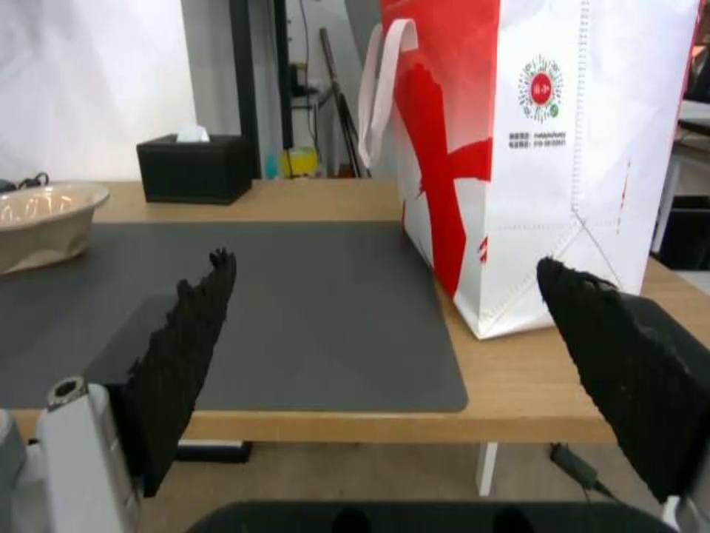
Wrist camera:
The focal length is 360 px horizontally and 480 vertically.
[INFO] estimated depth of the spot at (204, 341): 0.102m
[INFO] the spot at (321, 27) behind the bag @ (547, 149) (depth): 2.455m
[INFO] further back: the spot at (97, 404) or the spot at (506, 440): the spot at (506, 440)
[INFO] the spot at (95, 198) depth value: 0.570m
